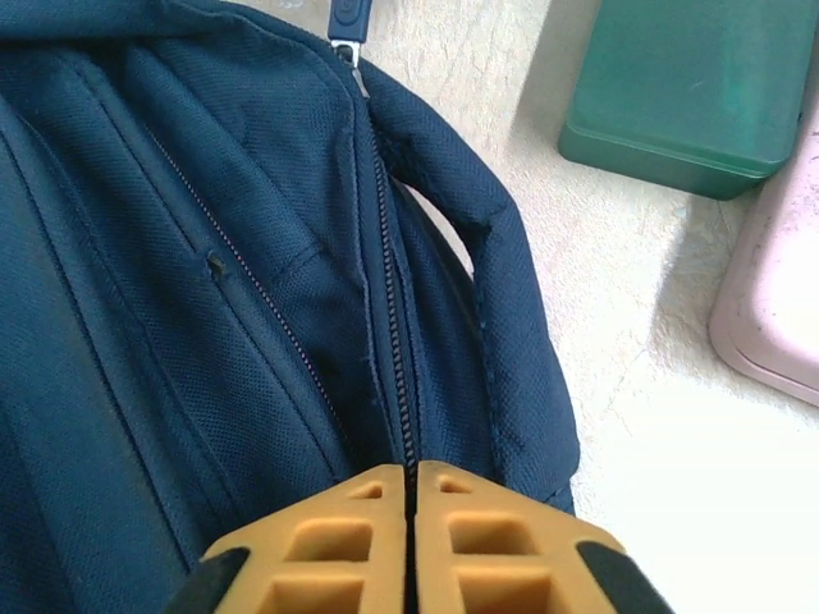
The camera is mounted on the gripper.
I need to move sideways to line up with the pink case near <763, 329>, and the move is 4 inches to the right.
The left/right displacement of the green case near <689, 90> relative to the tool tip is 4 inches to the right.
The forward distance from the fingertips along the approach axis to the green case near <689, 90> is 4 inches.
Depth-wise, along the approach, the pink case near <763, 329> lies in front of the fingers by 2 inches.
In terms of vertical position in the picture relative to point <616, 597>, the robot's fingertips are further up.
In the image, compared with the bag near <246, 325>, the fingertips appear lower.
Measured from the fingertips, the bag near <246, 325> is 2 inches away.
